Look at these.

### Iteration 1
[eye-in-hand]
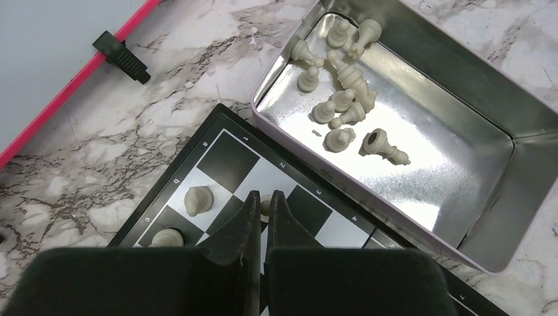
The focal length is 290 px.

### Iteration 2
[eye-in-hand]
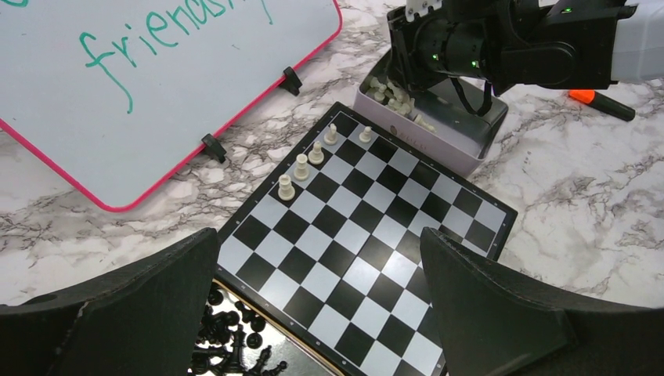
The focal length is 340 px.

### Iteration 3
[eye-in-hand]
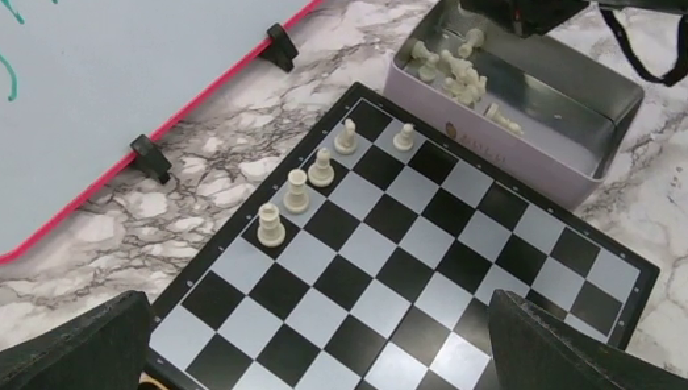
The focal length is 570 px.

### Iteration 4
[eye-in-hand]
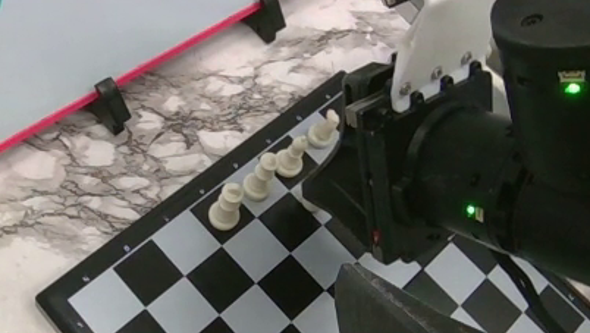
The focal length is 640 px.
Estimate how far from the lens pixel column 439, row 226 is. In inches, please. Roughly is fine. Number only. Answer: 12
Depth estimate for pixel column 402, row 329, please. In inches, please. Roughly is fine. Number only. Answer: 4
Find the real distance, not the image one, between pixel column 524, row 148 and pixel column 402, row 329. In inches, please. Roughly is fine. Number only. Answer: 6
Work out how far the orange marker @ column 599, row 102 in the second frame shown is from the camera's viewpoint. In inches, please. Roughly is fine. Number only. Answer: 22
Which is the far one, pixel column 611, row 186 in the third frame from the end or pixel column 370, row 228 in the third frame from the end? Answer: pixel column 611, row 186 in the third frame from the end
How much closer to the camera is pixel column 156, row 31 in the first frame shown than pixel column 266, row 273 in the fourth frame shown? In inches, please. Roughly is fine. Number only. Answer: 7
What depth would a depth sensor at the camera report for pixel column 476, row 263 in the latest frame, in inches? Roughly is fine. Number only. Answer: 18
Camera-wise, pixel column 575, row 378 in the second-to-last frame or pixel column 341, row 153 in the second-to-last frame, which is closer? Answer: pixel column 575, row 378 in the second-to-last frame
